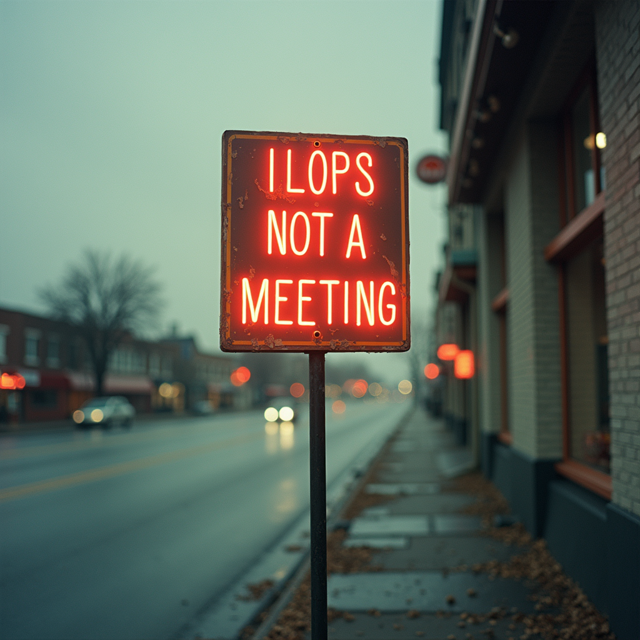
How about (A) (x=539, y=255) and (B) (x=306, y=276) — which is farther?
(A) (x=539, y=255)

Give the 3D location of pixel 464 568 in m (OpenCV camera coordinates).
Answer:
(1.41, 2.43, 6.11)

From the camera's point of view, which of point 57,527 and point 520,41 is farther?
point 57,527

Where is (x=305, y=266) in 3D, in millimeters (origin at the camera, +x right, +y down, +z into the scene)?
(-63, -239, 2797)

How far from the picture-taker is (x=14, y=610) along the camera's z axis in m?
5.47

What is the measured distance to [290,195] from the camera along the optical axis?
112 inches

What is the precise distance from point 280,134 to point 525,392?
5614 mm

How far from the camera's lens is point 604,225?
521 cm

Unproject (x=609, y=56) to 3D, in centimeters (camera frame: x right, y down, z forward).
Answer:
(210, -192, 454)

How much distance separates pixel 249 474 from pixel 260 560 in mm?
7319

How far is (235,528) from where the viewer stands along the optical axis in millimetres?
8883

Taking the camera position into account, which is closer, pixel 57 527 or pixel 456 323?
pixel 57 527

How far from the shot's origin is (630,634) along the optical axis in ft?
12.9

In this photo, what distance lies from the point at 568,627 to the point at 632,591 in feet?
2.54

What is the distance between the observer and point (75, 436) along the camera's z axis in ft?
89.6

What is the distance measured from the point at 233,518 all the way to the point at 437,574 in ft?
14.4

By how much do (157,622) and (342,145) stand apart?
4.34 m

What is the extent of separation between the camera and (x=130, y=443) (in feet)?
74.1

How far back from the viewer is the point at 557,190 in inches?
281

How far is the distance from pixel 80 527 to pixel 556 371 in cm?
664

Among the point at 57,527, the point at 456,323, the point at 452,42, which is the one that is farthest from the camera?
the point at 456,323

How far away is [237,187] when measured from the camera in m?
2.82

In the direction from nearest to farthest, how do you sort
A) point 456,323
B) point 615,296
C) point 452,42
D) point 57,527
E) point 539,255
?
1. point 615,296
2. point 539,255
3. point 57,527
4. point 452,42
5. point 456,323
